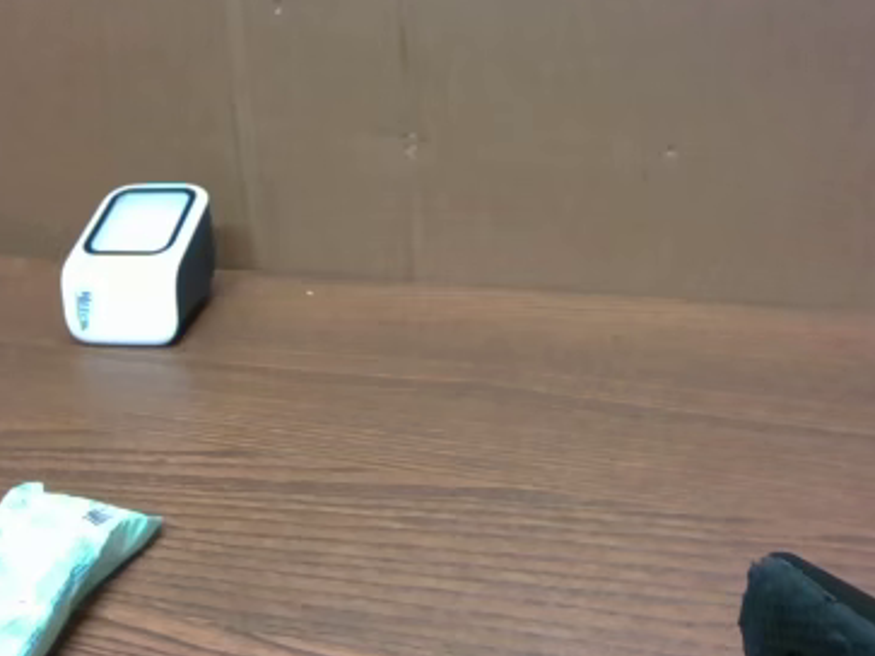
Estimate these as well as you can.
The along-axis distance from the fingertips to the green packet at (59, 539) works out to 20 cm.
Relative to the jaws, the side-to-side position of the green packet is 14 cm left.
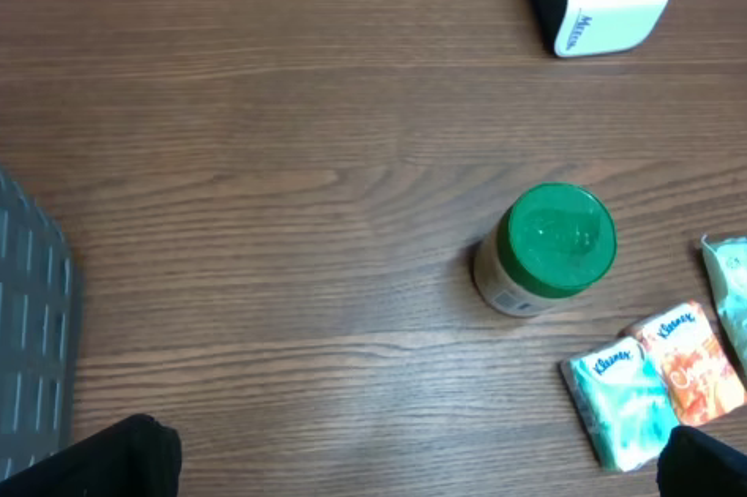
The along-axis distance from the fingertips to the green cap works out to 20 cm.
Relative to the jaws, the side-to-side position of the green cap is 8 cm right.
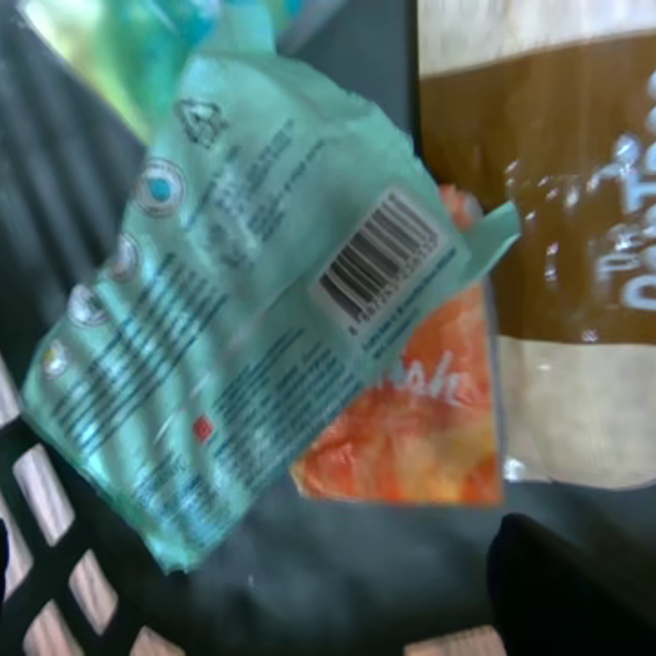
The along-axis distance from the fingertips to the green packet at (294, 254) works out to 5 cm.
